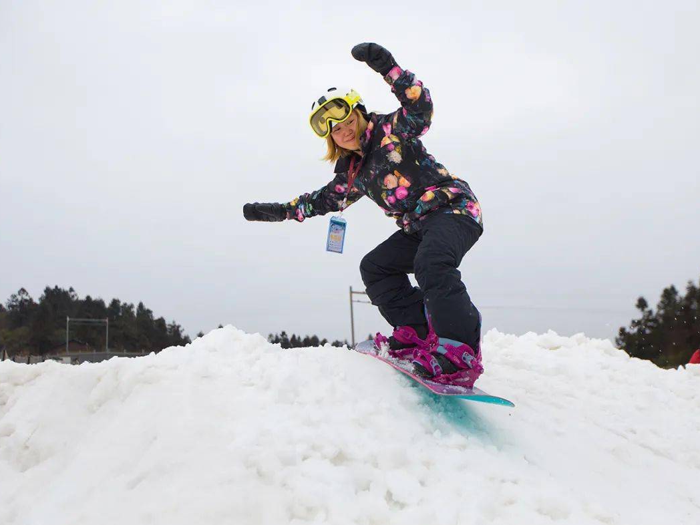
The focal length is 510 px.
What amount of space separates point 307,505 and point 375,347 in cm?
219

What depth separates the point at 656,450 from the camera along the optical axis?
3.55 meters

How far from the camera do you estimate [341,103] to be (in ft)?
12.0

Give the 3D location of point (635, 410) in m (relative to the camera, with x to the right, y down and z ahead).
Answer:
(2.40, 1.24, 4.26)

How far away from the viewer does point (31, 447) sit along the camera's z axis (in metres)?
2.64

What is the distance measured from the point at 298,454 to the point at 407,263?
6.96 ft

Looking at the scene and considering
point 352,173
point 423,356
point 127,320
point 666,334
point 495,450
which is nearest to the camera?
point 495,450

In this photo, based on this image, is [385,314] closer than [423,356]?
No

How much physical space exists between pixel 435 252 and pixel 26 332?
35.2m

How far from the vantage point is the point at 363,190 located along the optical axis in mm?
3941

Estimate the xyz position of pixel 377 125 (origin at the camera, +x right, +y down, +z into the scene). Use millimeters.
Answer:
(198, -997, 3697)

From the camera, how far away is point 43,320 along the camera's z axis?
31.4 meters

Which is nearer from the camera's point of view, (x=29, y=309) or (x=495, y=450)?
(x=495, y=450)

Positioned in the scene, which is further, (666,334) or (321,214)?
(666,334)

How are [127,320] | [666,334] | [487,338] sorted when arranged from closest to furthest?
[487,338] < [666,334] < [127,320]

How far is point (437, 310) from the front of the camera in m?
3.12

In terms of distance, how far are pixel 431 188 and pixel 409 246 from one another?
625 mm

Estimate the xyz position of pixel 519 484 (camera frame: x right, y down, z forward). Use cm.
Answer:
(83, 108, 247)

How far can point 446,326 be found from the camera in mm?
3133

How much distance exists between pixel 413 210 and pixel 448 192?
1.02 feet

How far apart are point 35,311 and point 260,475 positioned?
3611 centimetres

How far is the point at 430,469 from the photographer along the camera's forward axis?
244cm

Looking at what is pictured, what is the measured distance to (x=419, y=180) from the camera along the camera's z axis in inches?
141
